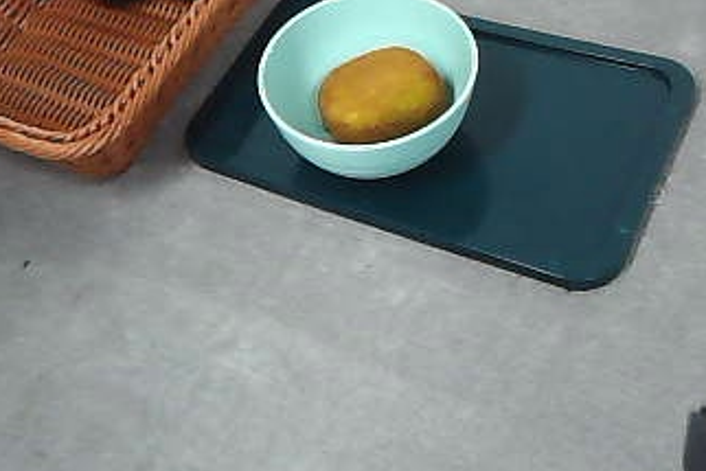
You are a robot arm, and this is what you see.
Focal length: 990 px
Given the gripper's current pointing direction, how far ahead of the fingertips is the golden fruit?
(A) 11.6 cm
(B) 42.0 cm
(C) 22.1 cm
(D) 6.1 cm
(B)
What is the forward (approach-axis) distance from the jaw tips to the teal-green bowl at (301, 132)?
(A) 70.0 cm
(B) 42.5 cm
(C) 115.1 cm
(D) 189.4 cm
(B)
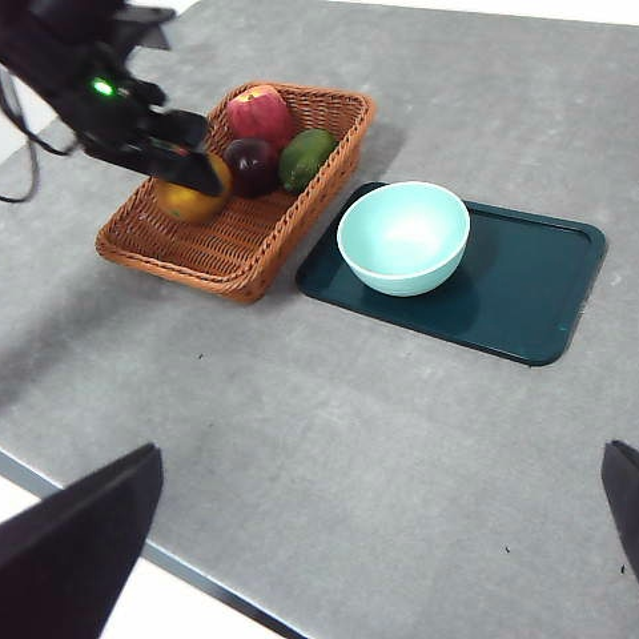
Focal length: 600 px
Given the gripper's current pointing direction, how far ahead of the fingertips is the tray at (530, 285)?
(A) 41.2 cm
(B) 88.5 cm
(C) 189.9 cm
(A)
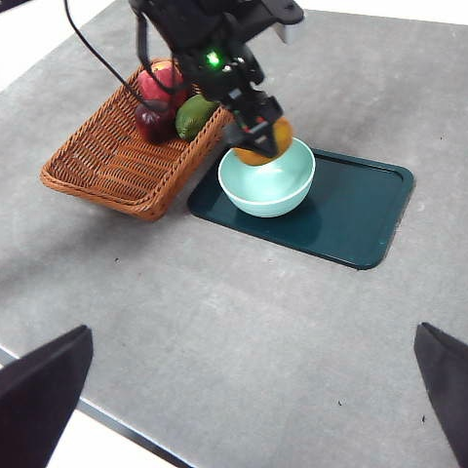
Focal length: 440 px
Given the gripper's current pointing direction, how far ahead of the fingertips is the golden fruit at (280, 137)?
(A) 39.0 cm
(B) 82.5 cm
(A)
